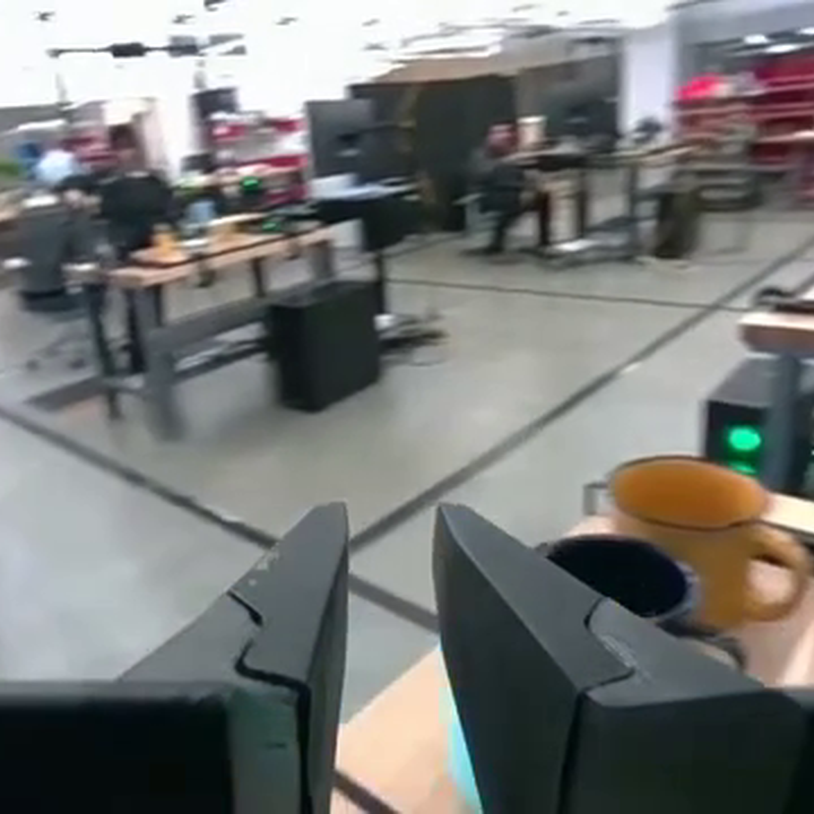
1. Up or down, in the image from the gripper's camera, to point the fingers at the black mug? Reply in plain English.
Down, in the camera frame.
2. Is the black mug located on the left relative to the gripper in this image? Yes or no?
no
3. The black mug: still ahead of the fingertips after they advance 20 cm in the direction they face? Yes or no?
yes
